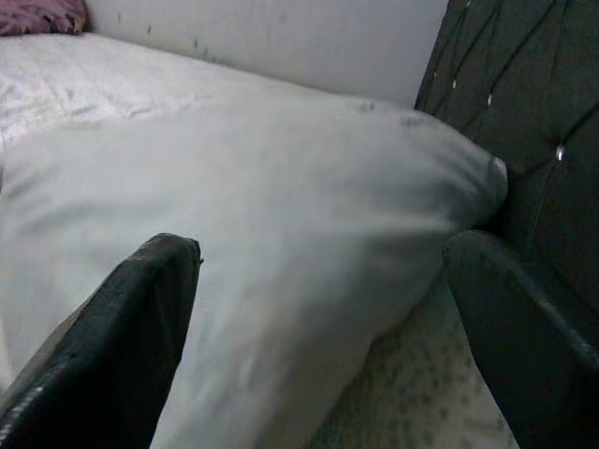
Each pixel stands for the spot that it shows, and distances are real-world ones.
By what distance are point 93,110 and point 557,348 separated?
812mm

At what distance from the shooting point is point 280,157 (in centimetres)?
25.7

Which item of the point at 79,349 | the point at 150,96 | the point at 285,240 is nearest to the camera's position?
the point at 79,349

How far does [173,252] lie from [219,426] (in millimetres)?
95

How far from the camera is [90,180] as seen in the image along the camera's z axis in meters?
0.24

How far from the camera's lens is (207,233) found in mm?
193

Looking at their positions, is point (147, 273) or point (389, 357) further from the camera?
point (389, 357)

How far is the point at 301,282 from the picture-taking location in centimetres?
18.4

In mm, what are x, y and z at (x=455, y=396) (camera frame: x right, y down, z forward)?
(124, 140, 304)

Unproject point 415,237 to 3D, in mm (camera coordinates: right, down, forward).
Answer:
(79, 12, 264)

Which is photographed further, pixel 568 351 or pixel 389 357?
pixel 389 357

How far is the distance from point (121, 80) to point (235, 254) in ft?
3.03

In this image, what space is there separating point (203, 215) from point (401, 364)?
20.7 cm

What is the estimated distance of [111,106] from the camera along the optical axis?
0.76m

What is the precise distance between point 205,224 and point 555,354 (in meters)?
0.16

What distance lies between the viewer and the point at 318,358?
0.17 m

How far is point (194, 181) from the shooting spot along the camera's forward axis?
225mm

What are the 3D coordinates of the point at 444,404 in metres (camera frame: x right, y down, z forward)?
(0.112, 0.143, 0.296)

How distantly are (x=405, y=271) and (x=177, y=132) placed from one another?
0.19 meters

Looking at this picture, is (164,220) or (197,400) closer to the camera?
(197,400)

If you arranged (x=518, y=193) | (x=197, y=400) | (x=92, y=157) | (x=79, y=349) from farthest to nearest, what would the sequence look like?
(x=518, y=193) > (x=92, y=157) > (x=197, y=400) > (x=79, y=349)

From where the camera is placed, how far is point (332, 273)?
197 mm

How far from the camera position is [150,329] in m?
0.07
